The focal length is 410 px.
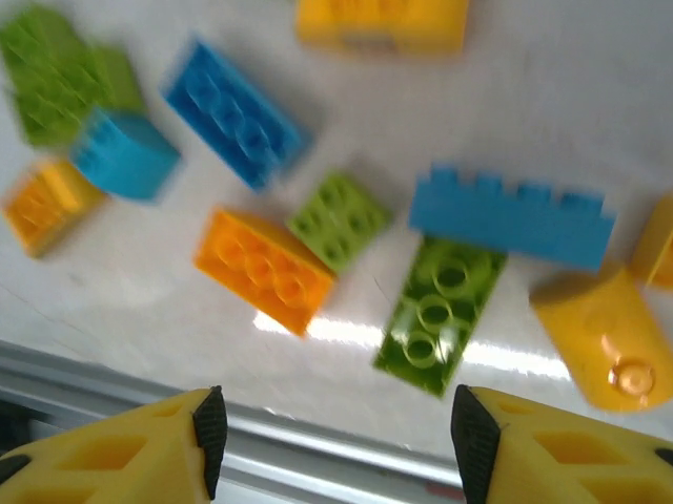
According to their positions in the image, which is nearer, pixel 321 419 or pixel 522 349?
pixel 522 349

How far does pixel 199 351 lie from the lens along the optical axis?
0.228m

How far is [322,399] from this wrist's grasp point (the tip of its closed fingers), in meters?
0.122

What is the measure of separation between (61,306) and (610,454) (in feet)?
0.943

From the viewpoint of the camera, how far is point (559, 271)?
163 mm

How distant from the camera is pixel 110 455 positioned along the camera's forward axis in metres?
0.070

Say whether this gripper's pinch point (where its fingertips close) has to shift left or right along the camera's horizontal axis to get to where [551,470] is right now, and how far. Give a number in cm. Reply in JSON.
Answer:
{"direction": "right", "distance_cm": 2.9}

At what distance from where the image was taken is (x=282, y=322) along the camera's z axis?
182mm

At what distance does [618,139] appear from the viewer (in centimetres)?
15.0

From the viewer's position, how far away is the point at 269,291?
0.610ft

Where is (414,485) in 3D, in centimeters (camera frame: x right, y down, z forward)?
(4.1, 11.5, 20.3)

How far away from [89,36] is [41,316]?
174mm

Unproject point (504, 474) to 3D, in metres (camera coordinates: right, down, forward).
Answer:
(0.028, 0.036, 0.067)

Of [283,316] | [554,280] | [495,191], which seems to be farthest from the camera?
[283,316]

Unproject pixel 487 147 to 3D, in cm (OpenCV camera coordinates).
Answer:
(6.3, -4.3, 16.5)

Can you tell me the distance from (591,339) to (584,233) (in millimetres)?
37

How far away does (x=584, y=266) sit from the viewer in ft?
0.436

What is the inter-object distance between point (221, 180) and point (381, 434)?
148 millimetres

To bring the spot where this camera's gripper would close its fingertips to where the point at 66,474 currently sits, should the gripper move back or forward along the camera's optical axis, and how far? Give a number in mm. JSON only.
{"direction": "back", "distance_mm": 35}

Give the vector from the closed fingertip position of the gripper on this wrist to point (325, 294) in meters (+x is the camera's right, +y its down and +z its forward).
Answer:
(-0.004, -0.018, 0.081)

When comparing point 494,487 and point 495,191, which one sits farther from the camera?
point 495,191

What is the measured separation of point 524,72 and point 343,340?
13.7cm

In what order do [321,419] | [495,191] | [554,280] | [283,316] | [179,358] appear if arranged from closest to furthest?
[495,191], [554,280], [283,316], [321,419], [179,358]

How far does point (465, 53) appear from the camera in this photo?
0.162m

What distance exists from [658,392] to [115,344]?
0.864 feet

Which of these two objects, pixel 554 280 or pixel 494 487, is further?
pixel 554 280

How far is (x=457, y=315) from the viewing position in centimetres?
15.9
